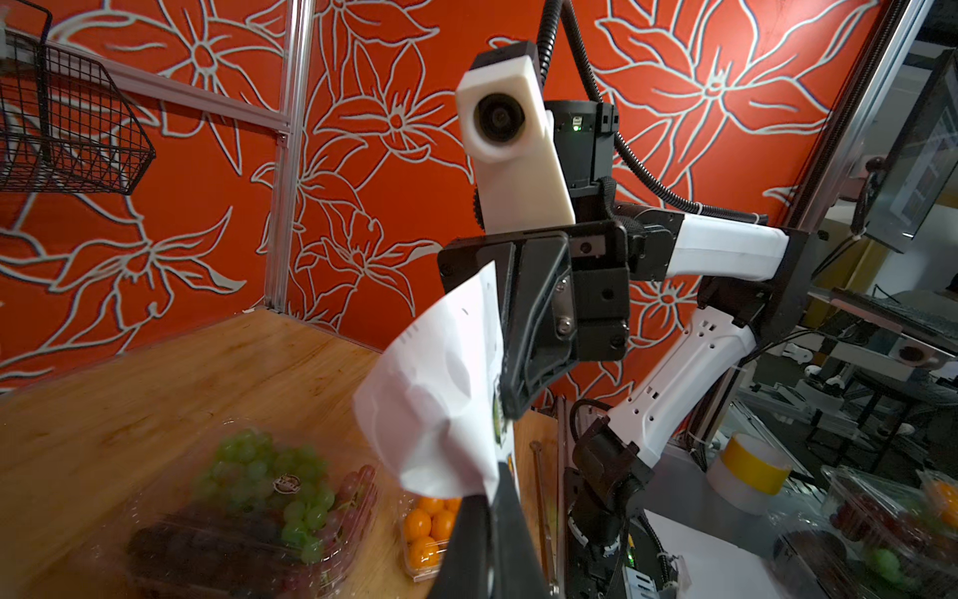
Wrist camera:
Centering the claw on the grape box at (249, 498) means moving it 9 inches left and 9 inches down.
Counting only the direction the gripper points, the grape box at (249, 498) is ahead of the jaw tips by 5 inches.
